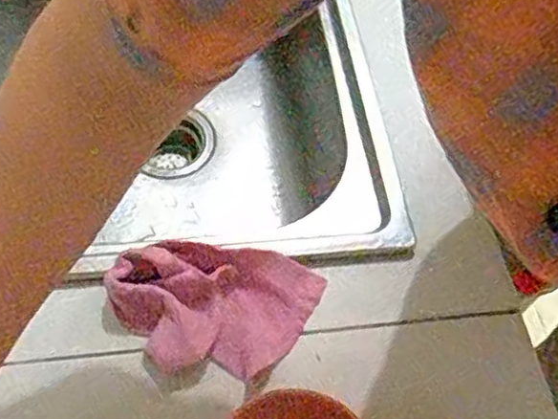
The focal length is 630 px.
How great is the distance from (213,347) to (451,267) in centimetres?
19.7

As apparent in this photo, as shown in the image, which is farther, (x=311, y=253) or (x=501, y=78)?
(x=311, y=253)

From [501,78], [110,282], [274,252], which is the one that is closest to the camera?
[501,78]

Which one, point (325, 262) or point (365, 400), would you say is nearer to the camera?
point (365, 400)

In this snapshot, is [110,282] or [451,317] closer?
[110,282]

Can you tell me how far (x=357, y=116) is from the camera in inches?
21.26

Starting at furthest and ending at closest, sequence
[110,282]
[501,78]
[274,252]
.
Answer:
[274,252], [110,282], [501,78]

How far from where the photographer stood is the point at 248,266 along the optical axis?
470 millimetres

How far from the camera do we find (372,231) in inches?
19.83

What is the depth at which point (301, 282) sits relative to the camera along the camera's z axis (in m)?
0.477

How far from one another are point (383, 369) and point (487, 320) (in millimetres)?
90

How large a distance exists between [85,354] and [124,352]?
0.028 metres

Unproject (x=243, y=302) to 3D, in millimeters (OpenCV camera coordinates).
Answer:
(-26, 68, 459)

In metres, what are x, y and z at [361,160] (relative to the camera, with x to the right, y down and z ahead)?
(0.069, -0.041, 0.532)

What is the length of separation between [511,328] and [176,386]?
24.8cm

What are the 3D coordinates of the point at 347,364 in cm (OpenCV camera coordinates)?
(4.9, 11.1, 45.4)

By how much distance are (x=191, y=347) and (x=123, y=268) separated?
7.4 cm

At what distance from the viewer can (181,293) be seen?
44.7cm

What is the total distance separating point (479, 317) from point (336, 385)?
12.2 centimetres

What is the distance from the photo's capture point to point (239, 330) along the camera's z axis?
1.475ft

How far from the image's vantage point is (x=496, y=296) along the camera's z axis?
491 millimetres

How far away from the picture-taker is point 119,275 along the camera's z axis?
0.439 metres

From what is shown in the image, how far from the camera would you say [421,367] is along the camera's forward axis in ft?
1.505
